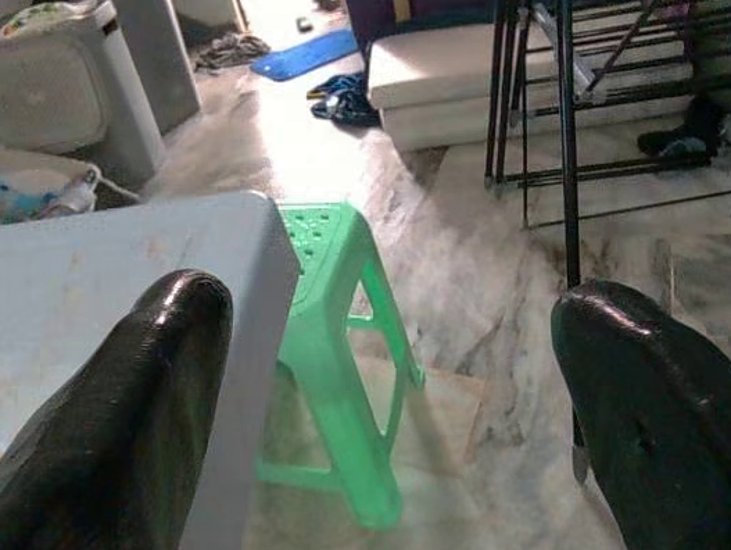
Question: Identify whichever of pixel <494, 161> and the grey table located at <47, 303> lies farther from the camera.
Answer: pixel <494, 161>

Question: Estimate, in the real 3D scene, the distance from the grey table located at <47, 303> to pixel <655, 292>. Measure in millimetres. A rough figure will do. Digits only.
Answer: 1104

Question: distance camera pixel <551, 436>
Measure in millimetres. A rough figure will do. Digits only.
Answer: 929

Question: Find the distance between pixel <530, 375> and the camera. Measure in millimetres. A rough figure will do. Digits only.
Answer: 1026

Question: Quick one: depth of pixel <601, 239> (millimetres)? A rough figure will do. Digits only.
Answer: 1242

Question: If you measured straight from pixel <601, 239> to pixel <530, 375> with a ruler, what would you get (millimetres)? A rough figure will do. Digits only.
Answer: 402

